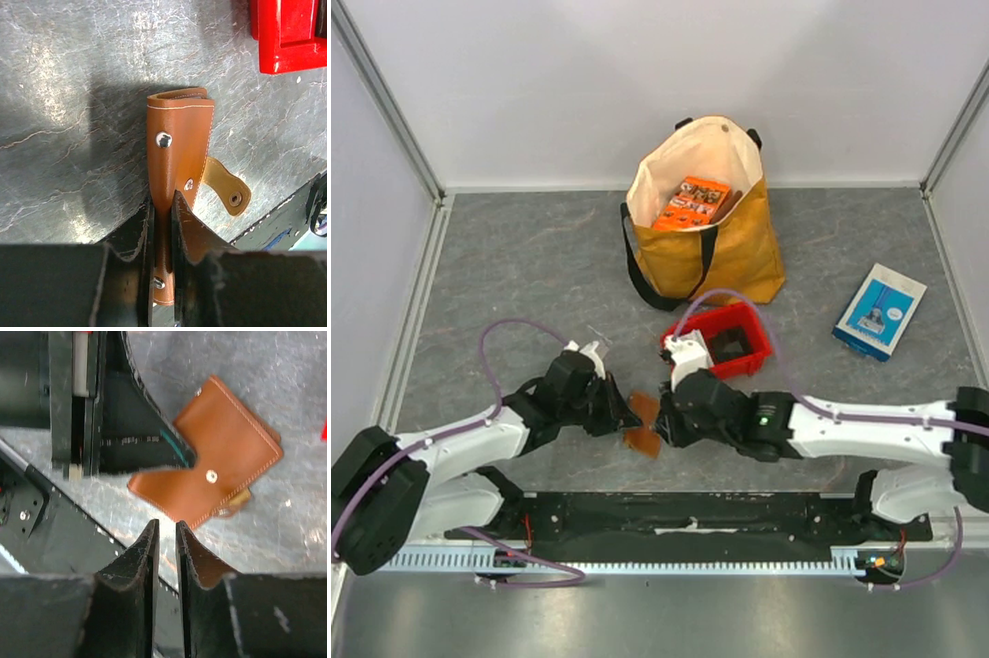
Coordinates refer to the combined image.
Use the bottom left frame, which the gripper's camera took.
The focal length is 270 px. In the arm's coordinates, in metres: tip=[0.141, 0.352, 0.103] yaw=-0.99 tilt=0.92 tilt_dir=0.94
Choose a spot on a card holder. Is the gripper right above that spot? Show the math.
Card holder: pixel (219, 464)
Spot straight below the gripper: (206, 513)
Gap right in the picture ≈ 0.013 m
Gap up in the picture ≈ 0.039 m
Picture right, in the arm's axes = (cos(yaw), sin(yaw)) = (cos(-0.99), sin(-0.99)) = (0.549, -0.836)
Picture up, in the arm's axes = (-sin(yaw), cos(yaw)) = (0.836, 0.549)
Move = gap right × picture right + gap up × picture up = 0.013 × (0.549, -0.836) + 0.039 × (0.836, 0.549) = (0.040, 0.011) m
New position = tip + move = (0.141, 0.352) + (0.040, 0.011) = (0.181, 0.363) m
Length of the move = √(0.040² + 0.011²) = 0.041 m
Lined up (within 0.02 m)? 0.041 ≥ 0.02, so no
